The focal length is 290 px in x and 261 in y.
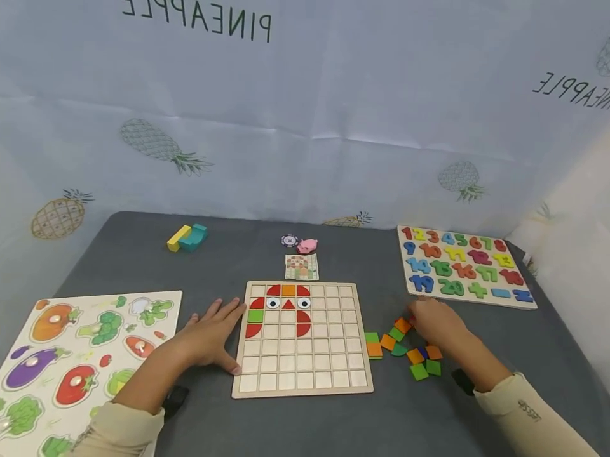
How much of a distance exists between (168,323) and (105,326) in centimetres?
9.6

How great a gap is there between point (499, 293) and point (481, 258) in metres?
0.107

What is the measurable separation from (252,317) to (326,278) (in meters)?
0.174

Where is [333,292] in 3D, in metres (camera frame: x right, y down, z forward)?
(0.058, 0.146, 0.594)

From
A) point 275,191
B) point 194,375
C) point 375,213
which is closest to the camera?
point 194,375

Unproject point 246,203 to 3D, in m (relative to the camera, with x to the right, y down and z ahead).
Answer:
(-0.132, -0.064, 0.686)

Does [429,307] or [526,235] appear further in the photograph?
[526,235]

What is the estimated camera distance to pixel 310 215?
0.734 meters

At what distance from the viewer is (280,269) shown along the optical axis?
2.061ft

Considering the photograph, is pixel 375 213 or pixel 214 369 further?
pixel 375 213

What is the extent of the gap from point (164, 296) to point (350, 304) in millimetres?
348

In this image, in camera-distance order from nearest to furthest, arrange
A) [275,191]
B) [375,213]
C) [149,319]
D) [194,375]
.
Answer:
[194,375] < [149,319] < [275,191] < [375,213]

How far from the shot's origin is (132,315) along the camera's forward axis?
525 millimetres

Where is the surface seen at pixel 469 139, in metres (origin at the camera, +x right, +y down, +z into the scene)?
(0.322, -0.193, 0.549)

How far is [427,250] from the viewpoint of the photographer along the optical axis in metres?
0.704

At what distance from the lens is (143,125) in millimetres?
520

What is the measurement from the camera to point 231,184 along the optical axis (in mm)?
629

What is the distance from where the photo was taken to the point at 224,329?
461mm

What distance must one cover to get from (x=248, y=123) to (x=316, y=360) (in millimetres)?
466

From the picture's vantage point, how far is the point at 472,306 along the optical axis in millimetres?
617

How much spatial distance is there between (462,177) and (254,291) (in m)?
0.525

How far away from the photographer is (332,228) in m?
0.750

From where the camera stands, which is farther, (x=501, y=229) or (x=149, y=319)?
(x=501, y=229)
